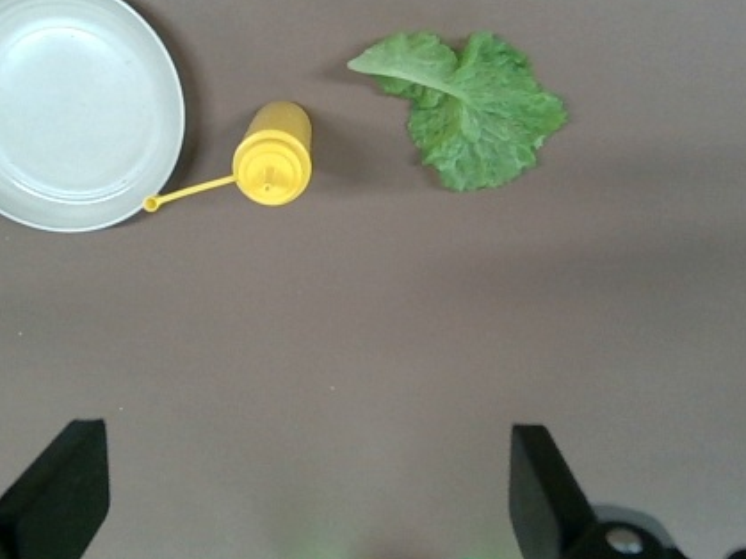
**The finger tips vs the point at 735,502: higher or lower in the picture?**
higher

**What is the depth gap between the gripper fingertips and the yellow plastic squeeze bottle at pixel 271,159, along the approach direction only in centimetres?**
about 25.4 cm

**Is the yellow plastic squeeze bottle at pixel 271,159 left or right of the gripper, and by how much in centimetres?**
4.0 cm left

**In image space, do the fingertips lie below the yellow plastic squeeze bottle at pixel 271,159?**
yes

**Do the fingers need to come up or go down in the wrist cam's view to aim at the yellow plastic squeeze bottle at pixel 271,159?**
up

